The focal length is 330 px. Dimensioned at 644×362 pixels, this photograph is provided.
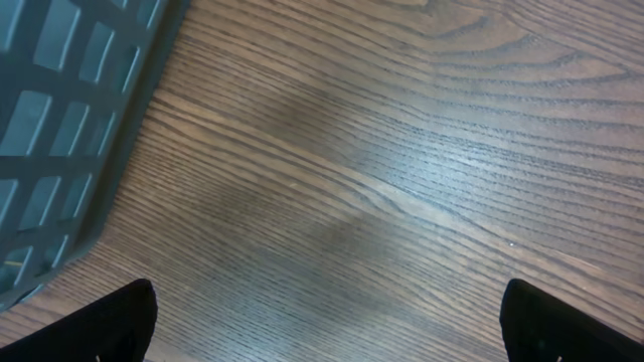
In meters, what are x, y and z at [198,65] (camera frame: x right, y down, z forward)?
(-0.085, -0.079, 0.220)

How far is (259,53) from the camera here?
0.714ft

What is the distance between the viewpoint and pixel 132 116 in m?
0.203

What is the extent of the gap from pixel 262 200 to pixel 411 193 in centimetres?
9.8

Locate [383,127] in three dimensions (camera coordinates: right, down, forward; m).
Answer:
(0.039, -0.036, 0.213)

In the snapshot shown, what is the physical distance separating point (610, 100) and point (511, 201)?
8.8cm

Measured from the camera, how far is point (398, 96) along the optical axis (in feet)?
0.695

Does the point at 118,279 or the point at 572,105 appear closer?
the point at 572,105

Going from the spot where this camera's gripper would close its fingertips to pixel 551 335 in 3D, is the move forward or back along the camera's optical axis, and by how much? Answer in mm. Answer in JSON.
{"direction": "back", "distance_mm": 28}

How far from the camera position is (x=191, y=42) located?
0.723ft

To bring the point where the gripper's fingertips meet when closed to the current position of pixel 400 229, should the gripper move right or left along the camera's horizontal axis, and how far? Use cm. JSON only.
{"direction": "right", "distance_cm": 5.1}

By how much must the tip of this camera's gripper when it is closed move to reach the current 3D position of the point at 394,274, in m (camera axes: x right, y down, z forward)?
(0.047, 0.026, 0.118)

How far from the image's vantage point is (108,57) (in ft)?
0.498

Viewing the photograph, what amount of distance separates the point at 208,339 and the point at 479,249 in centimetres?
19.1

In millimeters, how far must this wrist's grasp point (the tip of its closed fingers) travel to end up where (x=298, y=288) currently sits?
129

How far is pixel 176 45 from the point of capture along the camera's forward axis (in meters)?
0.221

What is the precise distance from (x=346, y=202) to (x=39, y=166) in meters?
0.157

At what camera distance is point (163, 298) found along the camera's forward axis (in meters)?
0.224

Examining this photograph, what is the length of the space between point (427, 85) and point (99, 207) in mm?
223

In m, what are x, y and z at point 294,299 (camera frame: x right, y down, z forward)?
(-0.020, 0.078, 0.218)

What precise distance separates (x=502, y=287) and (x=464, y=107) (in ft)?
0.389

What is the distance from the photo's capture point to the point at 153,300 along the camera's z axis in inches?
3.80

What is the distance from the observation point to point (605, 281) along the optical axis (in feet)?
0.673
